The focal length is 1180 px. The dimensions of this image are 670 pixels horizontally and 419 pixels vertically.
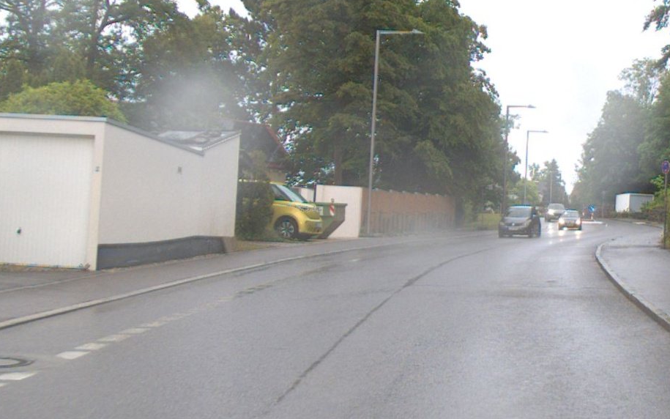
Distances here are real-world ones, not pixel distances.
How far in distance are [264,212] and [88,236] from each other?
52.4 ft

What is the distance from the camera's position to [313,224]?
39297mm

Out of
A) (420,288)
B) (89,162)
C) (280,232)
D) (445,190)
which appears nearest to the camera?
(420,288)

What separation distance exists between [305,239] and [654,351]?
85.9 feet

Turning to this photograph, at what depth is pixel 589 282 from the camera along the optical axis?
72.5 ft

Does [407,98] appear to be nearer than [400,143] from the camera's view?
Yes

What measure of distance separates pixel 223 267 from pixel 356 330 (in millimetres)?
10695

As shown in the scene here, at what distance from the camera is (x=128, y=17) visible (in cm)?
4910

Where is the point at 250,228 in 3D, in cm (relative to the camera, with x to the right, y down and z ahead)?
(-261, 56, 3773)

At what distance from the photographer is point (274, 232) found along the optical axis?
124 feet

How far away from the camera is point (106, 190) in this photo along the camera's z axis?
21680mm

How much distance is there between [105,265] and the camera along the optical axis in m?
21.7

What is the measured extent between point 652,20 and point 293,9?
24.0 meters

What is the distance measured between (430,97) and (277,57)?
9.83m

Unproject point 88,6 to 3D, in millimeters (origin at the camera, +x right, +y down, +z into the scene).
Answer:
(-9830, -7767, 48877)

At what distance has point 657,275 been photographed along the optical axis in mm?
23064

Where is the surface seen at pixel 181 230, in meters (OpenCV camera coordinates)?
(-3.26, 0.42, 25.99)

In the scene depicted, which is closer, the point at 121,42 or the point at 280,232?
the point at 280,232

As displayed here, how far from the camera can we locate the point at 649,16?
43.5 metres

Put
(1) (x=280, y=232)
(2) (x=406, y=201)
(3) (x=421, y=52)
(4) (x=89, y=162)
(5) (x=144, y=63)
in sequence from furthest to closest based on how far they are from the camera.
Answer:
(3) (x=421, y=52)
(2) (x=406, y=201)
(5) (x=144, y=63)
(1) (x=280, y=232)
(4) (x=89, y=162)

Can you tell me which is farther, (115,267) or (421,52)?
(421,52)

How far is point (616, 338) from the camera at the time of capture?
13.1 m

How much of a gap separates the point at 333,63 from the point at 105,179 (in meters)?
40.2
